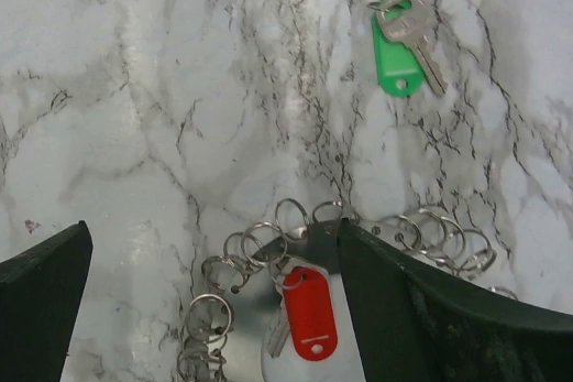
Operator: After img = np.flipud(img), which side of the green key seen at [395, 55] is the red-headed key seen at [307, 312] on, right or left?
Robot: left
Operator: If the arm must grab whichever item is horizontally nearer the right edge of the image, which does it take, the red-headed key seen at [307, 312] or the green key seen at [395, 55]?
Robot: the green key
